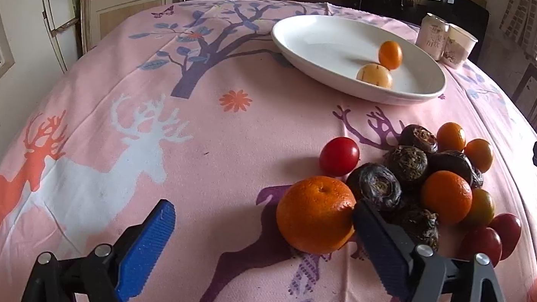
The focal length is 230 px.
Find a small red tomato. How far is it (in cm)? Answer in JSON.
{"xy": [338, 159], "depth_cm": 15.7}
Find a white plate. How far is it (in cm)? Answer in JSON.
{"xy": [330, 49], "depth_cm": 32.4}
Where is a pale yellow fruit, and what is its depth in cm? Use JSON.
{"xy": [376, 75], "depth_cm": 20.8}
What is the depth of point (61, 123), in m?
0.18
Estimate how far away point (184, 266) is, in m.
0.12
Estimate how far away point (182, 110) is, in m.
0.22
